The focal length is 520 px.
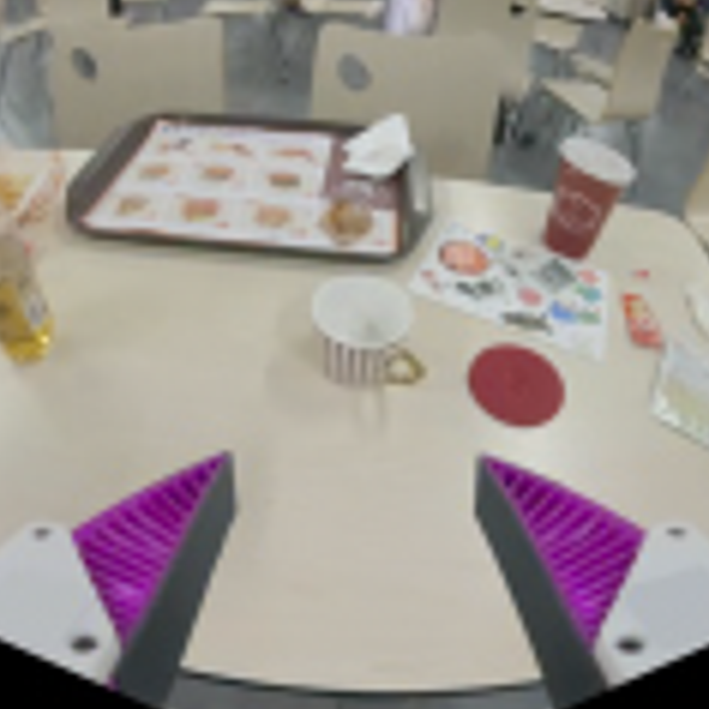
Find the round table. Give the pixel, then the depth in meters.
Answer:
[321,525], 0.368 meters

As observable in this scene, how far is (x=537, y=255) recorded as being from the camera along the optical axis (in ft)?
1.948

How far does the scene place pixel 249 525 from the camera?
361 millimetres

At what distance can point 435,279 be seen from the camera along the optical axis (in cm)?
55.0

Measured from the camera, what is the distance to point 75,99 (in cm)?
81.3

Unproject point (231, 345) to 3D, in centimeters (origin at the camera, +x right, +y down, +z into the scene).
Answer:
(-11.1, -0.6, 46.8)

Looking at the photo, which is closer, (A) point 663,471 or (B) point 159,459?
(B) point 159,459

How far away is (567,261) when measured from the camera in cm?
59.2

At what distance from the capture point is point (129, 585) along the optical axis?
0.294ft

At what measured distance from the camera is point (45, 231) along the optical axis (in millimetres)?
539

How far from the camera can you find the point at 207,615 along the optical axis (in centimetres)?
31.2

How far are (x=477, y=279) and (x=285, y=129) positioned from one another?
0.379m

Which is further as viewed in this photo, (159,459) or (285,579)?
(159,459)

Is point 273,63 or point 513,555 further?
point 273,63

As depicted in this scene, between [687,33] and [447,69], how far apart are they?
19.904ft

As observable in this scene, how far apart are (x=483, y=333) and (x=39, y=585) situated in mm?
472

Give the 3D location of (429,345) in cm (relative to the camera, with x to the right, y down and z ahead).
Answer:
(7.0, -0.7, 49.1)

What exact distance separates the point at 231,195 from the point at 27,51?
4562 millimetres
